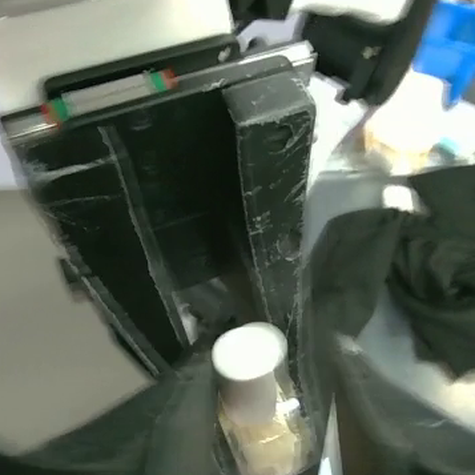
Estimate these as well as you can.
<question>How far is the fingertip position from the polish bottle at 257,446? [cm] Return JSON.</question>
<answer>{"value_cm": 2.9}</answer>
